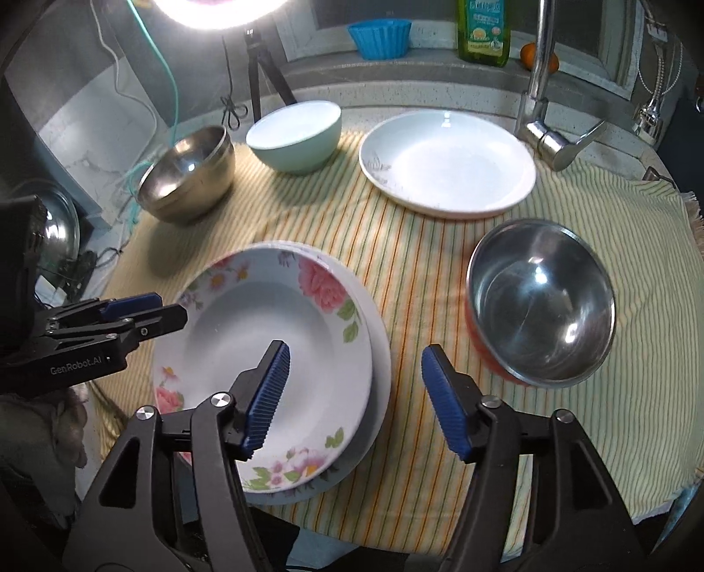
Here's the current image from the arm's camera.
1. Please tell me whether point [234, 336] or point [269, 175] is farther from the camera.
Point [269, 175]
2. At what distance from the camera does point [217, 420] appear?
63 mm
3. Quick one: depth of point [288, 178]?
298 mm
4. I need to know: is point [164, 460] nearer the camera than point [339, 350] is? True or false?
True
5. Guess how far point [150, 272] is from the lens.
278 mm
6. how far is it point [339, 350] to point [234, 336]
97 mm
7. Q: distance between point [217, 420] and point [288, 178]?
285 mm
